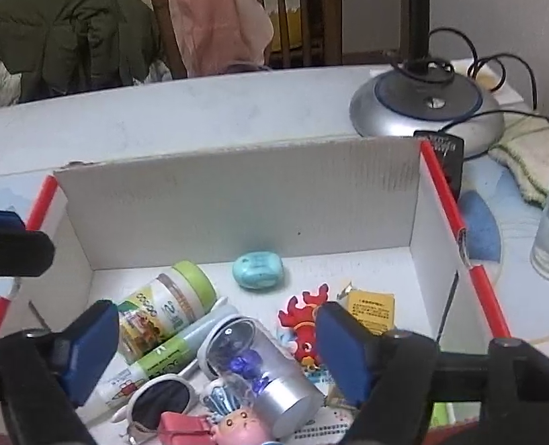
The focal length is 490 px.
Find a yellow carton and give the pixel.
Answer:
(373, 309)

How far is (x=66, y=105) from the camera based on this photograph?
65.3 cm

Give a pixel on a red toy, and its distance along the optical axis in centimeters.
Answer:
(301, 327), 31.0 centimeters

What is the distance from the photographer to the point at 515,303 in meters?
0.359

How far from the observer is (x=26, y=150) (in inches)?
22.81

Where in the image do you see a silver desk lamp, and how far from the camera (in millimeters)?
[429, 103], 521 millimeters

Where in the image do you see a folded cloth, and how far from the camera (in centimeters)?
[546, 146], 48.2 centimeters

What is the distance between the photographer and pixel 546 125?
52.1cm

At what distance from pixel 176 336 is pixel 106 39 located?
1.102m

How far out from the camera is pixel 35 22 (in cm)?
119.6

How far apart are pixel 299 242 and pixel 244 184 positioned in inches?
2.80

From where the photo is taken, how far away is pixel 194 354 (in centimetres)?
32.8

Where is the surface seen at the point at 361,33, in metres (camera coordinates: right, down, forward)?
(0.405, -0.842, 2.135)

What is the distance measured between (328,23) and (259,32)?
0.168 m

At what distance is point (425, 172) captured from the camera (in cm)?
34.2

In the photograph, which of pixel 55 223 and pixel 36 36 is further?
pixel 36 36

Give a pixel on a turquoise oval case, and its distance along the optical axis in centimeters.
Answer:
[259,270], 37.9 centimeters

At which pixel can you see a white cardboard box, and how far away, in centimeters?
(230, 200), 37.5 centimeters

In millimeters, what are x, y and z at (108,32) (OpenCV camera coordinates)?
(-425, -495, 1190)

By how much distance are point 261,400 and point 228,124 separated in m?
0.375

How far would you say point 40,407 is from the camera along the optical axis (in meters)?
0.065

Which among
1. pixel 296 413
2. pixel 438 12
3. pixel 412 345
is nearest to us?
pixel 412 345

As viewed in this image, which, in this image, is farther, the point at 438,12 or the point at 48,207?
the point at 438,12
